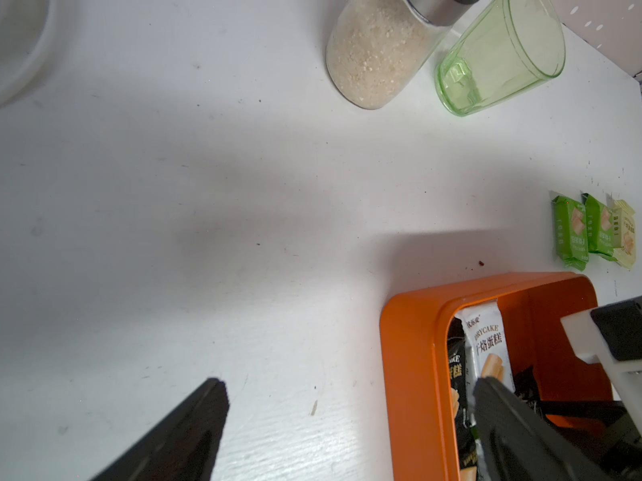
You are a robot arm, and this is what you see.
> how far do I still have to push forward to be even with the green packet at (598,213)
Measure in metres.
Close to 0.263 metres.
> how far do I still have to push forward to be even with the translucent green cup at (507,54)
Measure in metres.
Close to 0.164 metres.
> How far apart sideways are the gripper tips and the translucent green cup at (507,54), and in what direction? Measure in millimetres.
111 millimetres right to line up with the translucent green cup at (507,54).
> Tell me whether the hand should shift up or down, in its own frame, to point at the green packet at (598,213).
To aim directly at the green packet at (598,213), the end effector must shift, in its own frame, down.
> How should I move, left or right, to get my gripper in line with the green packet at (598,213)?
For the green packet at (598,213), it's right.
